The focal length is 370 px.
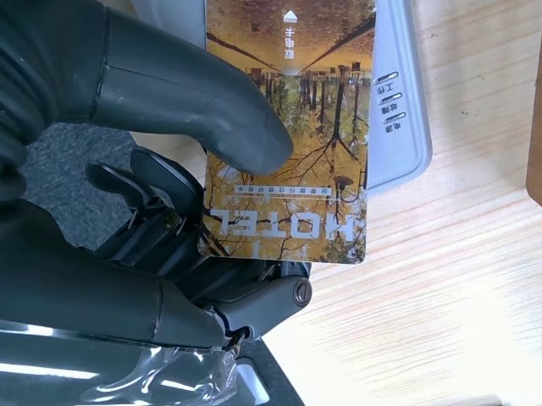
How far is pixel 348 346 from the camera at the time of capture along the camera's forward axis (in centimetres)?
25.8

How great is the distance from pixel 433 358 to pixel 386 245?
11.1cm

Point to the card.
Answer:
[296,144]

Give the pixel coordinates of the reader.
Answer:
[398, 111]

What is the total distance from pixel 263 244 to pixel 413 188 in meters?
0.11

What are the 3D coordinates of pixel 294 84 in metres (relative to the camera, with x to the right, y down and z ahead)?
(0.008, -0.041, 0.126)

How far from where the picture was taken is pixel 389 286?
234 mm

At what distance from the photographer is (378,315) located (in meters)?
0.24

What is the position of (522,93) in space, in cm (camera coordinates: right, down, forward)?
(12.6, -5.5, 17.9)

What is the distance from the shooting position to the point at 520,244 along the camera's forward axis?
0.720 feet

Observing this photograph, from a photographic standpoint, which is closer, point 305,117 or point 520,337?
point 305,117

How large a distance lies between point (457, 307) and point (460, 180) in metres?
0.10

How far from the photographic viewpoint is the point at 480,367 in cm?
26.8

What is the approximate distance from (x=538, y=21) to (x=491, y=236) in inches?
4.59

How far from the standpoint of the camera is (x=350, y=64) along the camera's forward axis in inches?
4.90

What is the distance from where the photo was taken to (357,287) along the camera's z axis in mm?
233

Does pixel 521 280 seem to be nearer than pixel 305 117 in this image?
No

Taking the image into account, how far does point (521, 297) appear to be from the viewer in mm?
238

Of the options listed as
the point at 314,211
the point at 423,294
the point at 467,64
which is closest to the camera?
the point at 314,211
